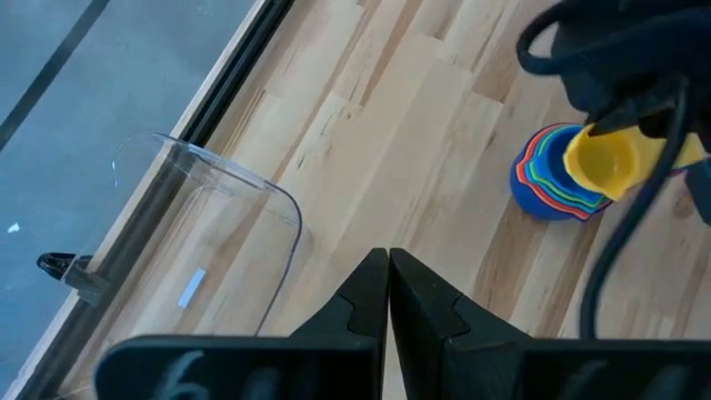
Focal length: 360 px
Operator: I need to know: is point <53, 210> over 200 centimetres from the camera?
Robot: no
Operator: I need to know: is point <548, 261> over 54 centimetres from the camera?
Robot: no
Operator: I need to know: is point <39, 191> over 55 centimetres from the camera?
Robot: yes
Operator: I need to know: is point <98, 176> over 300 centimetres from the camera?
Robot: no
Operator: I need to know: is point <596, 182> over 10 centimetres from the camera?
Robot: yes
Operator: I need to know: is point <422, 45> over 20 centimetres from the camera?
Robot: yes
